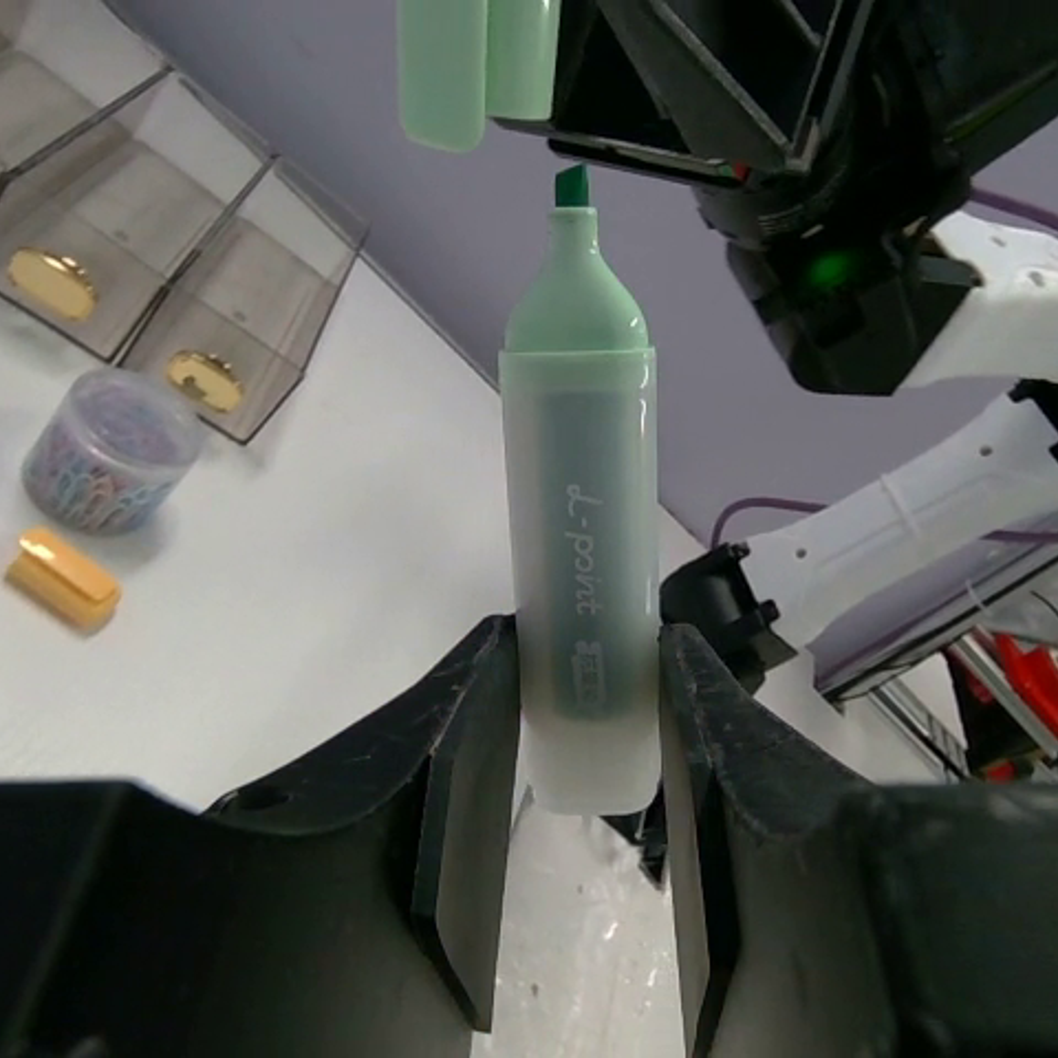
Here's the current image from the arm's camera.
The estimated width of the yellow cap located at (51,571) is 0.025 m.
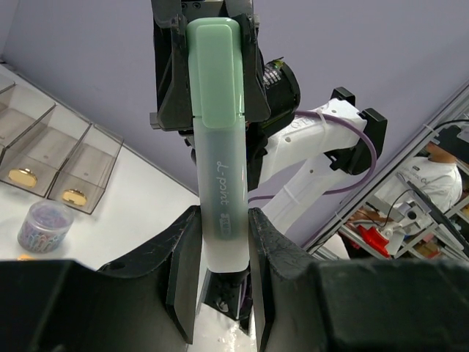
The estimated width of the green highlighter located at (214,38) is 0.023 m.
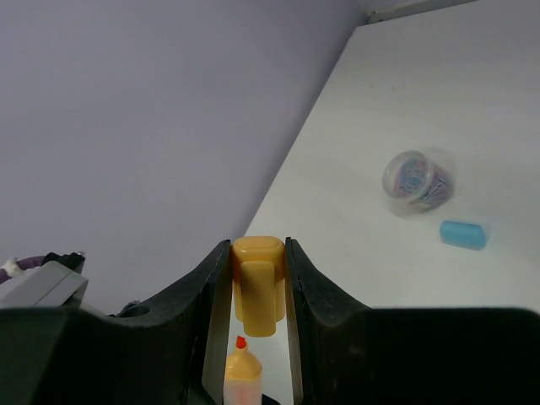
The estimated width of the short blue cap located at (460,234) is 0.024 m.
